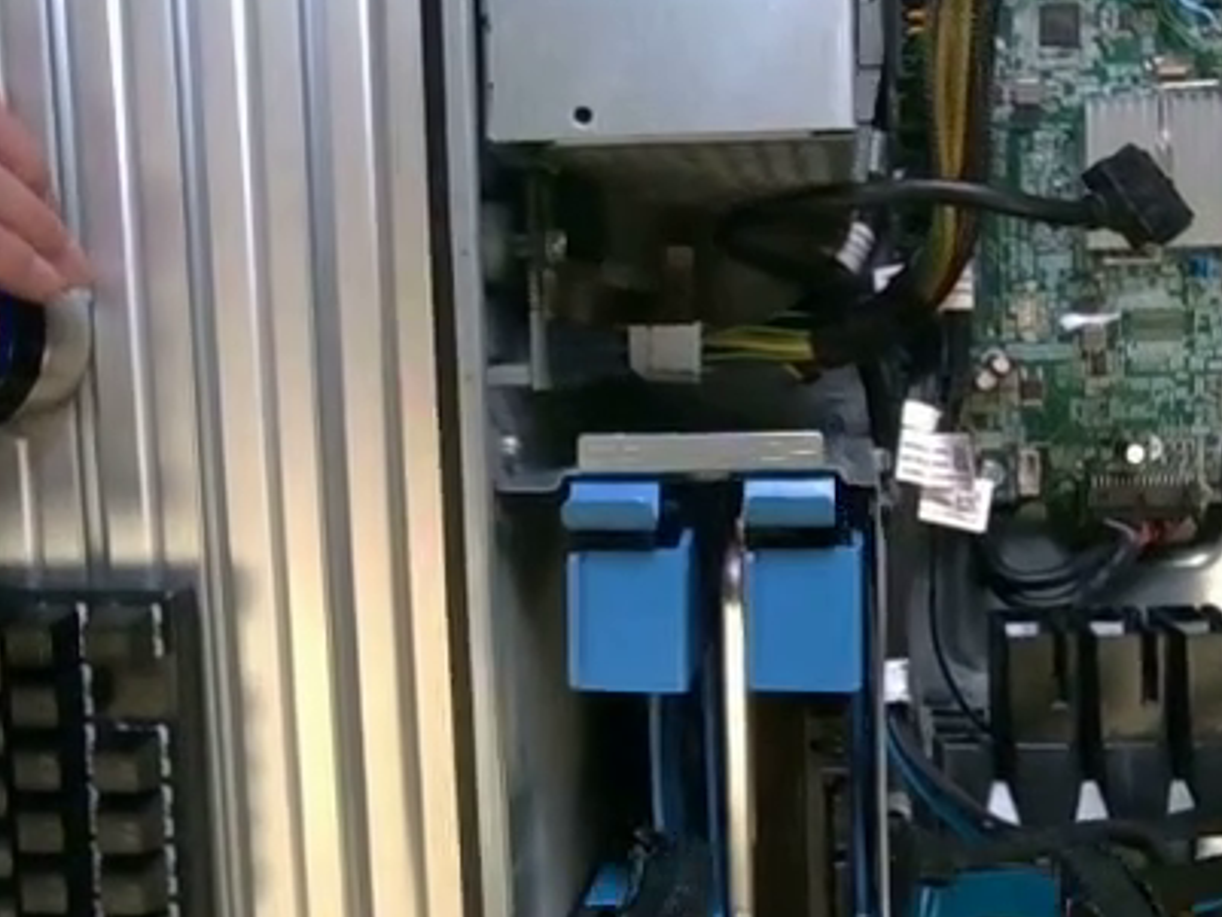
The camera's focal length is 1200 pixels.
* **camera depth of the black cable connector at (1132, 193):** 272 millimeters
